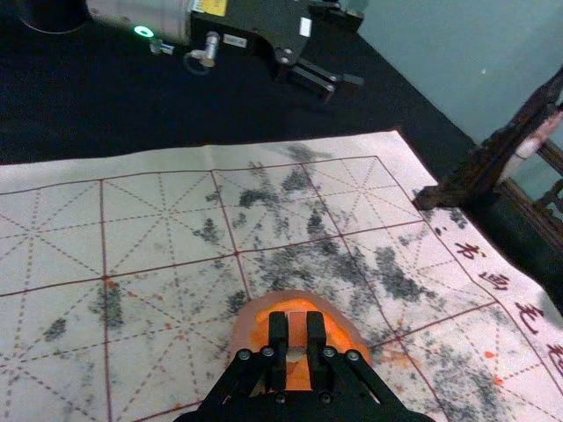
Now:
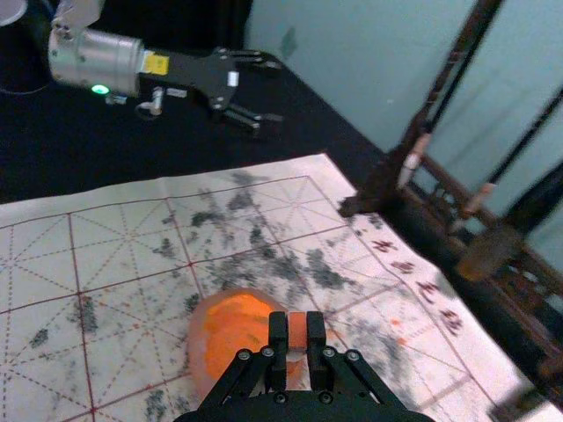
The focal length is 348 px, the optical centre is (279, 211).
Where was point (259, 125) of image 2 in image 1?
[333, 87]
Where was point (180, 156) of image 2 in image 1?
[230, 122]
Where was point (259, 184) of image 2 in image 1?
[320, 161]
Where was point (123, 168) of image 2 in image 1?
[165, 131]
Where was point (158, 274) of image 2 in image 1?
[198, 262]
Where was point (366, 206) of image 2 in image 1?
[448, 199]
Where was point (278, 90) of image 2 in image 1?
[343, 55]
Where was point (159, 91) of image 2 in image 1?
[214, 38]
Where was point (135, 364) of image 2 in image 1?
[163, 375]
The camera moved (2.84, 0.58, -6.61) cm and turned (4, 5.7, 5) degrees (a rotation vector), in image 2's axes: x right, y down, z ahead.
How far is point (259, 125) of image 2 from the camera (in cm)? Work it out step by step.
Same point in image 1: (333, 87)
Lens distortion: small
Corrected for the turn = (333, 87) rotated by (-4, -5.7, -5) degrees = (288, 112)
Disparity in x = 288 - 259 = 29 px
Pixels from centre = 288 - 279 = 9 px
Depth = (focal length × move right - pixels from centre × move ahead) / disparity = (348 × 2.84 - 9 × (-6.61)) / 29 = (988.32 - (-59.49)) / 29 = 1047.81 / 29 = 36.1 cm
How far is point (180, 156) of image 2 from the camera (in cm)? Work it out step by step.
Same point in image 1: (230, 122)
Lens distortion: small
Corrected for the turn = (230, 122) rotated by (-4, -5.7, -5) degrees = (188, 152)
Disparity in x = 188 - 180 = 8 px, too small to triangulate
Depth by eye ≈ 46.6 cm
